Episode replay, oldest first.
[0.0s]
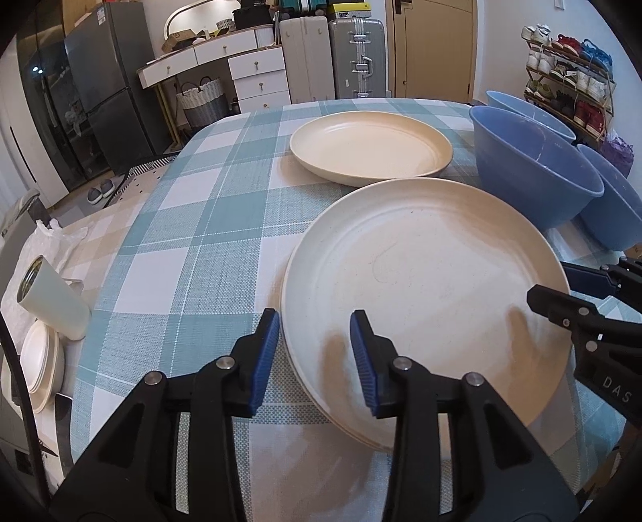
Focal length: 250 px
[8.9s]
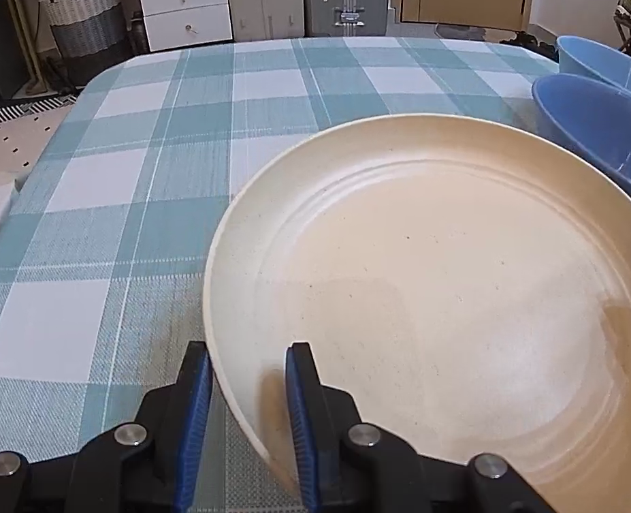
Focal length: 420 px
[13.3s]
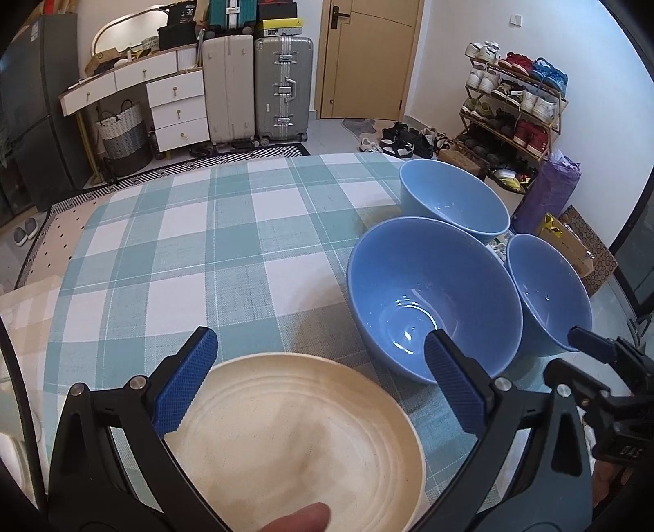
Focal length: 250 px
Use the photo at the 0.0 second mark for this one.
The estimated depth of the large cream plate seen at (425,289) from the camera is one hundred eighty-four millimetres.
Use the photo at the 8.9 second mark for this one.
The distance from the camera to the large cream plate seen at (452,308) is two hundred four millimetres.
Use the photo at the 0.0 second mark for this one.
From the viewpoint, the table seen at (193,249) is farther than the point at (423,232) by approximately thirty-nine millimetres.
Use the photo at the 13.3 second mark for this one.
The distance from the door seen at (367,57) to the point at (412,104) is nine hundred seventy-five millimetres.
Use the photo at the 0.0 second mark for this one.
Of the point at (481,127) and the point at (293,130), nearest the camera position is the point at (481,127).
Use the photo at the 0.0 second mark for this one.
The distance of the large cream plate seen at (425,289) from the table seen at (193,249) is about two hundred forty-three millimetres.
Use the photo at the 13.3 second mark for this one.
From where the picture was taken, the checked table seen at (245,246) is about three hundred eighty-two millimetres away.
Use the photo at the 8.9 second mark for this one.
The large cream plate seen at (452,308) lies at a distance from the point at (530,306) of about forty-eight millimetres.
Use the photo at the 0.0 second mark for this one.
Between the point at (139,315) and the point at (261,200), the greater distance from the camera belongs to the point at (261,200).
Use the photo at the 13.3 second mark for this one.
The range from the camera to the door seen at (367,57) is two thousand one hundred forty-two millimetres.
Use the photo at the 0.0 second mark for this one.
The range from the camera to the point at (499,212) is one hundred ninety-three millimetres.
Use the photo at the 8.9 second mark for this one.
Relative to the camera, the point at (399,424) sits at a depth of one hundred sixty-two millimetres.
